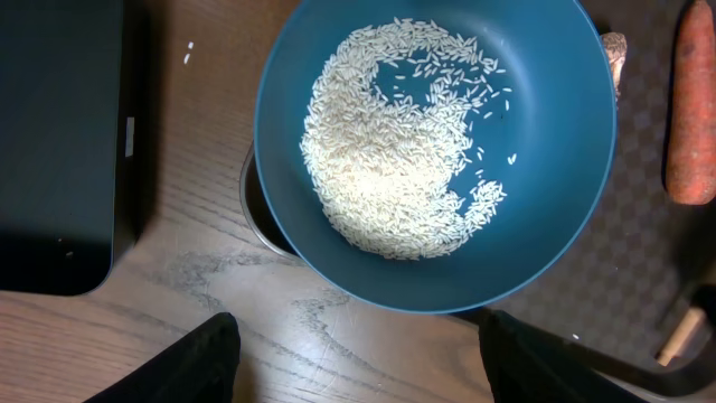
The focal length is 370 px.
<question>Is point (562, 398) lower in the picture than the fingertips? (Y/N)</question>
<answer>Y</answer>
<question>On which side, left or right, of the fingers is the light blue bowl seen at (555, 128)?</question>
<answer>Right</answer>
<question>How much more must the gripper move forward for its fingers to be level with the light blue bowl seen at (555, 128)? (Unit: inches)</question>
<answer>Around 6.2 in</answer>
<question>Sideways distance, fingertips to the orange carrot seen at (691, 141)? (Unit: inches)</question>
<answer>8.6 in to the right</answer>
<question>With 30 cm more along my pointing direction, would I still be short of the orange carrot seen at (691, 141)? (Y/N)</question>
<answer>N</answer>
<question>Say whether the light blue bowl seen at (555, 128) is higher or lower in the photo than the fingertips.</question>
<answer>Higher</answer>
